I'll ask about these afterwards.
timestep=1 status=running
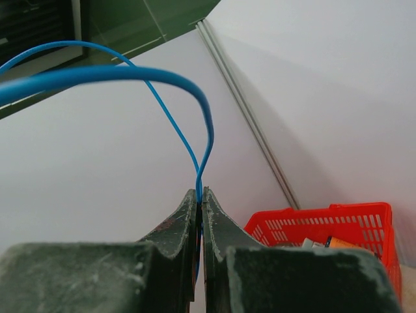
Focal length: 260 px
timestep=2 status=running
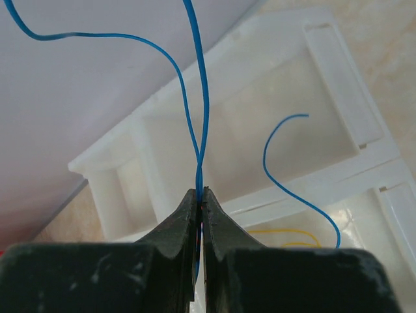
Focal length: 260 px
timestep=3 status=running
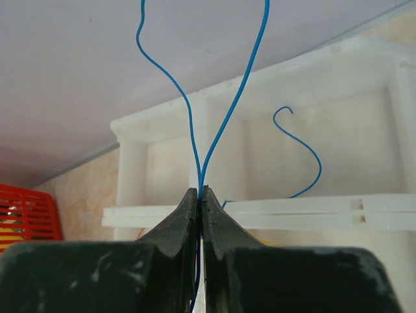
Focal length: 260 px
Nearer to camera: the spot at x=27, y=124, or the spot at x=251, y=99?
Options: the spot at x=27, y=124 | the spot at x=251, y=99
the spot at x=251, y=99
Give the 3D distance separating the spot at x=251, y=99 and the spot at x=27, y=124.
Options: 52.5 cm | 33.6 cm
33.6 cm
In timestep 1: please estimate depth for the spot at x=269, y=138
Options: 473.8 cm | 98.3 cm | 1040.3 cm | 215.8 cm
98.3 cm
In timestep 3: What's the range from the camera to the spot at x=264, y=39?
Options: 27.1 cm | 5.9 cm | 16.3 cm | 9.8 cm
27.1 cm
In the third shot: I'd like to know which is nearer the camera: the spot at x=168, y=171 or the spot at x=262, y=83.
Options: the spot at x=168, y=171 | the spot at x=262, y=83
the spot at x=262, y=83
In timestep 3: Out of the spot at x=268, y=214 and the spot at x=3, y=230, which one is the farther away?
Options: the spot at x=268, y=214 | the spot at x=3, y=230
the spot at x=3, y=230
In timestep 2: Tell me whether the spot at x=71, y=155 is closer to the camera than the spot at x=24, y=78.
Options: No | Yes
No
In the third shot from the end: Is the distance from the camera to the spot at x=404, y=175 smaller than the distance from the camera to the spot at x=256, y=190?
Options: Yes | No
Yes
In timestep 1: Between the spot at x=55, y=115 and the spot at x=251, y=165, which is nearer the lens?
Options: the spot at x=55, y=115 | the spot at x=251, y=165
the spot at x=55, y=115
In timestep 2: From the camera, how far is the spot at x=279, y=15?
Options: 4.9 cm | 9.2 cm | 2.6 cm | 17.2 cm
17.2 cm
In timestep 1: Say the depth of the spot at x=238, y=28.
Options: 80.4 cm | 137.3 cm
80.4 cm
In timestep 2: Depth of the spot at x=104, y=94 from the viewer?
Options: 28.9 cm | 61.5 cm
28.9 cm
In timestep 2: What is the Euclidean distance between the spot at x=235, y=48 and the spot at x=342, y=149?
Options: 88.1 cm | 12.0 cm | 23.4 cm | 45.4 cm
12.0 cm
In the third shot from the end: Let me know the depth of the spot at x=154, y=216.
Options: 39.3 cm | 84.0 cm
84.0 cm
